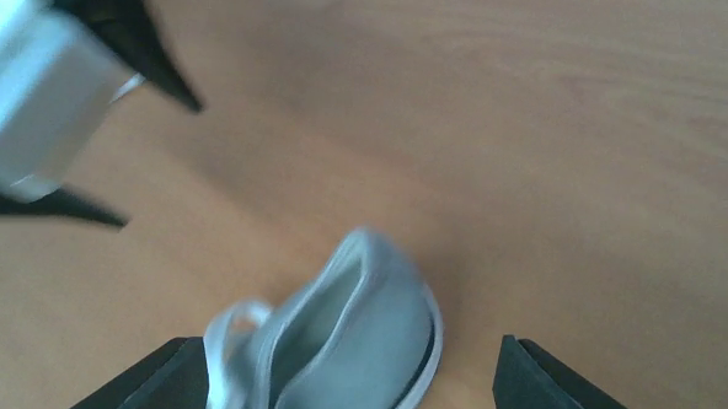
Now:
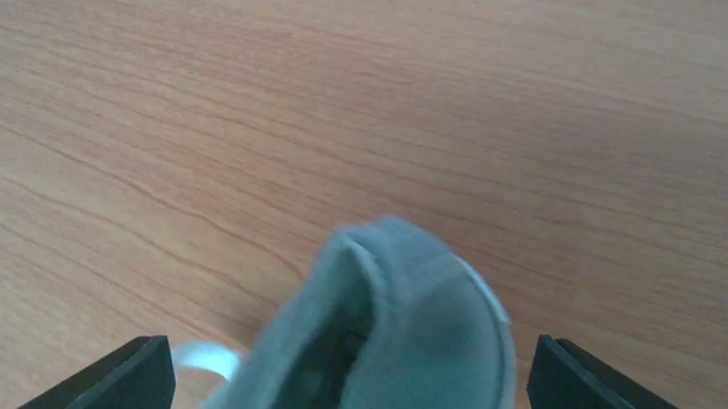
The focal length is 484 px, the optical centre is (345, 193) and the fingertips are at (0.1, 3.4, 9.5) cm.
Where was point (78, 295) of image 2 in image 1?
[188, 262]
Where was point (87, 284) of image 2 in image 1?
[195, 256]
